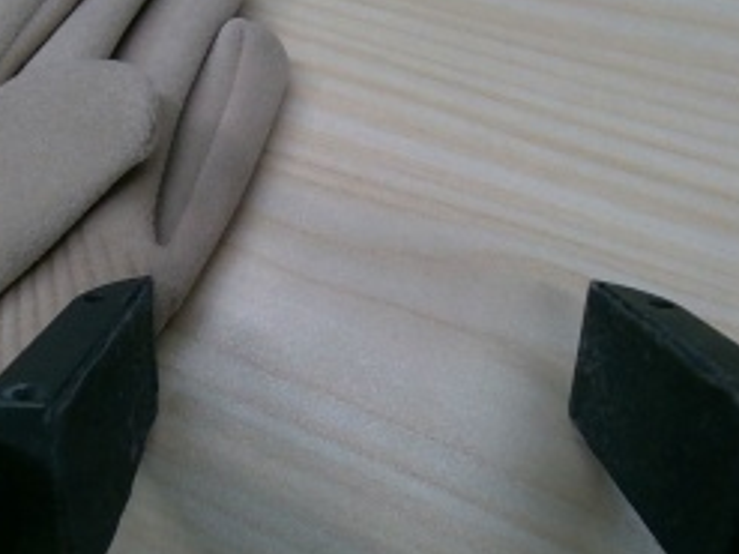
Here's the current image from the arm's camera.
### Which is nearest the camera out of point [552, 61] and point [76, 64]?
Point [76, 64].

### Is point [255, 199] further away from the camera than point [617, 540]? Write 1 for yes and 0 for no.
1

### What's the camera's distance to point [288, 118] in cm?
13.8 centimeters.

### In the actual world, point [288, 118] is how far from point [76, 64] in cm?
4.6 centimeters.

